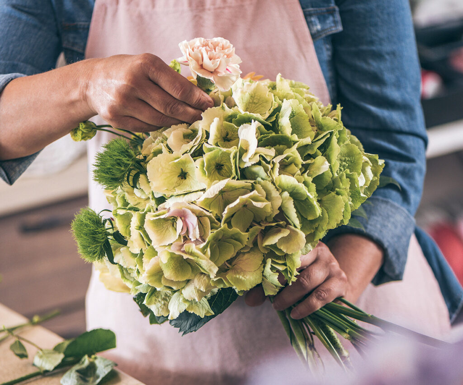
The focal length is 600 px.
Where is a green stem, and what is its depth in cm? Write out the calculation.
Location: (386, 325)
Endpoints: (327, 304), (447, 345)
Apparent size = √((447 − 327)² + (345 − 304)²) = 127 px
Real size ≈ 12.8 cm
Depth = focal length × real size ÷ apparent size = 600 × 12.8 ÷ 127 = 60.5 cm
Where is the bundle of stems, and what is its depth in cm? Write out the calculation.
Location: (342, 328)
Endpoints: (286, 332), (445, 342)
Apparent size = √((445 − 286)² + (342 − 332)²) = 159 px
Real size ≈ 17.3 cm
Depth = focal length × real size ÷ apparent size = 600 × 17.3 ÷ 159 = 65.3 cm
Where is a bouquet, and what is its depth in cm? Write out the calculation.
Location: (229, 202)
Endpoints: (80, 250), (377, 155)
Apparent size = √((377 − 80)² + (250 − 155)²) = 312 px
Real size ≈ 30.9 cm
Depth = focal length × real size ÷ apparent size = 600 × 30.9 ÷ 312 = 59.4 cm
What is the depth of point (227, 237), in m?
0.58
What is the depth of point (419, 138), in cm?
88.9
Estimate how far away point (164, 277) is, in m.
0.59
